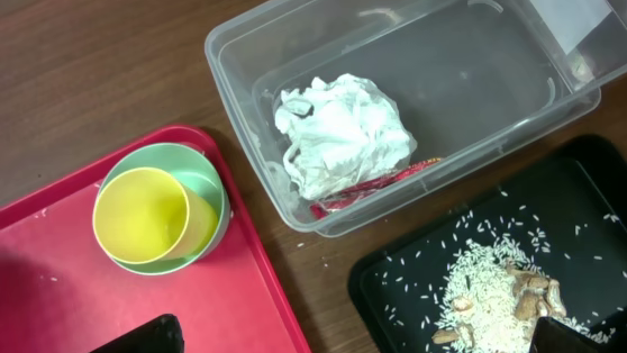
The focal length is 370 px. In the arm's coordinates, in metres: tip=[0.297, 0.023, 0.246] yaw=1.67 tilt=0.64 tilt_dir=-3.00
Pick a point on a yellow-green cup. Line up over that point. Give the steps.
Yellow-green cup: at (153, 218)
Where the gripper would land: (366, 293)
Gap right in the picture ≈ -0.191 m
Gap up in the picture ≈ 0.065 m
Picture right, in the arm's axes = (cos(yaw), sin(yaw)) = (cos(1.67), sin(1.67)) = (-0.099, 0.995)
Picture up, in the arm's axes = (-sin(yaw), cos(yaw)) = (-0.995, -0.099)
Move = gap right * picture right + gap up * picture up = -0.191 * (-0.099, 0.995) + 0.065 * (-0.995, -0.099) = (-0.046, -0.196) m
Goal = tip + move = (0.297, 0.023) + (-0.046, -0.196) = (0.251, -0.173) m
Length of the move = sqrt((-0.046)^2 + (-0.196)^2) = 0.201 m
Lined up to begin with (within 0.02 m)? 0.201 >= 0.02, so no
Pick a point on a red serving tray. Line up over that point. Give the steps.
Red serving tray: at (75, 301)
Where the gripper would land: (366, 293)
Gap right in the picture ≈ -0.287 m
Gap up in the picture ≈ -0.012 m
Picture right, in the arm's axes = (cos(yaw), sin(yaw)) = (cos(1.67), sin(1.67)) = (-0.099, 0.995)
Picture up, in the arm's axes = (-sin(yaw), cos(yaw)) = (-0.995, -0.099)
Move = gap right * picture right + gap up * picture up = -0.287 * (-0.099, 0.995) + (-0.012) * (-0.995, -0.099) = (0.040, -0.284) m
Goal = tip + move = (0.297, 0.023) + (0.040, -0.284) = (0.337, -0.261) m
Length of the move = sqrt(0.040^2 + (-0.284)^2) = 0.287 m
Lined up to begin with (within 0.02 m)? 0.287 >= 0.02, so no
